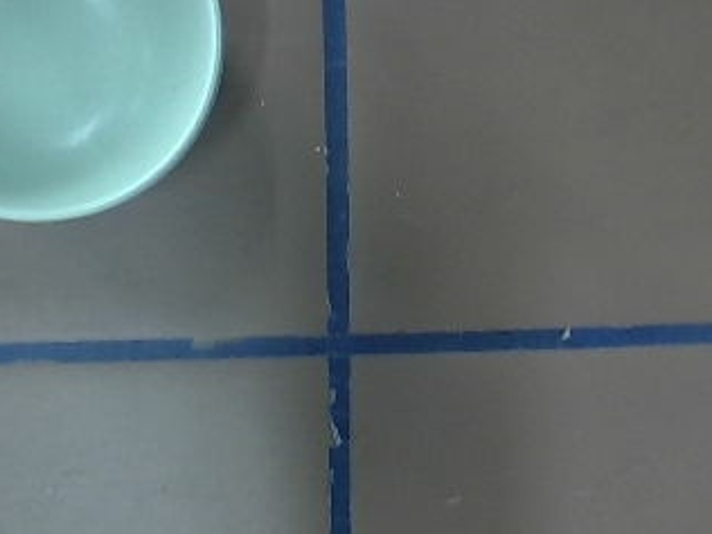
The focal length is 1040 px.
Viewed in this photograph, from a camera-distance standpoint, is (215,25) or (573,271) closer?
(215,25)

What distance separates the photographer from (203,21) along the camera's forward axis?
394 mm

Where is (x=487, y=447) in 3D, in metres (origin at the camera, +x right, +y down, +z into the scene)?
(0.059, 0.081, 0.468)

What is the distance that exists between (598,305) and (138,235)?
0.20 m

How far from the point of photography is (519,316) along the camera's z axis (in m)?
0.47

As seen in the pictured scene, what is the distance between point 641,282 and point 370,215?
0.12m

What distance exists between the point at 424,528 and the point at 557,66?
211 mm

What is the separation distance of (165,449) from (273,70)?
0.559ft

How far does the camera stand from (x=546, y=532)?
0.47 m

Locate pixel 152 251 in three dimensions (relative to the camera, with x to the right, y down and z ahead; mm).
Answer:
(-88, -7, 450)

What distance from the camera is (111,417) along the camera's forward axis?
0.45 metres

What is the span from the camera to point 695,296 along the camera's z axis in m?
0.47

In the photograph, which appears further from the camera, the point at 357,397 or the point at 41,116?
the point at 357,397

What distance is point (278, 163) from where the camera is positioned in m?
0.45

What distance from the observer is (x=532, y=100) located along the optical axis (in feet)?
1.51

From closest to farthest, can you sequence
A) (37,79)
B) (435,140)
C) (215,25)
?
(215,25)
(37,79)
(435,140)

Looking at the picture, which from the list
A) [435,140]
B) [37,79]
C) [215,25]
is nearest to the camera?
[215,25]

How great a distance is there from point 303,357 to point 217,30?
0.15 metres

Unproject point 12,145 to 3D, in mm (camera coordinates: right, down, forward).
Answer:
(-139, -49, 424)

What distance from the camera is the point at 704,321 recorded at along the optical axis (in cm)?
47.4

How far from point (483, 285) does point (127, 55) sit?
0.18 meters

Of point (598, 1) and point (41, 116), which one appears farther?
point (598, 1)

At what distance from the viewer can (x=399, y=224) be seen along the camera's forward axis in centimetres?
45.8
